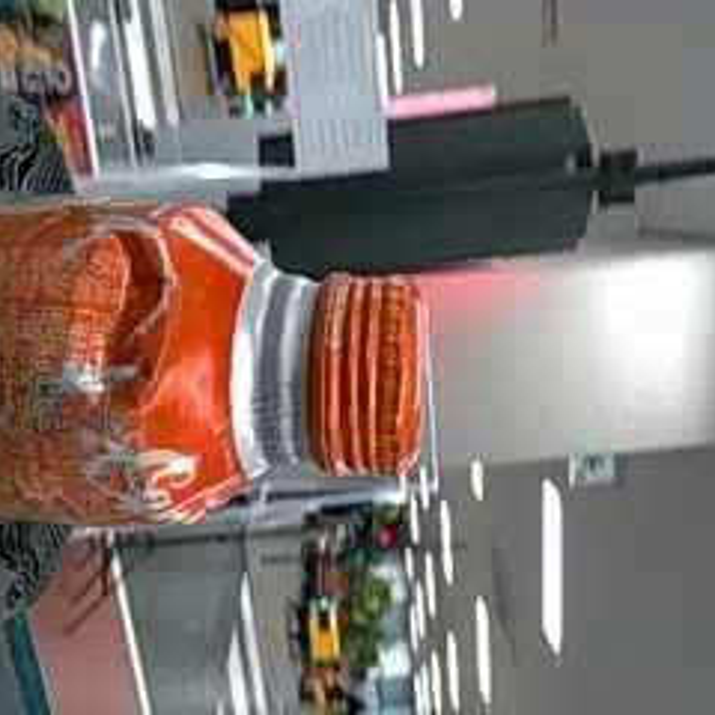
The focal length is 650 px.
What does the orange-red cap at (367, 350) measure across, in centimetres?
2.1 cm.
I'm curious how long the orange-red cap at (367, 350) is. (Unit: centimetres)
3.8 cm.
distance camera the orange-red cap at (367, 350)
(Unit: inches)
4.8 in.
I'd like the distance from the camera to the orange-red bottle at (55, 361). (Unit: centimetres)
11.5 cm.
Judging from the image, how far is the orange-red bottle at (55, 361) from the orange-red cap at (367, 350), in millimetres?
57 mm.
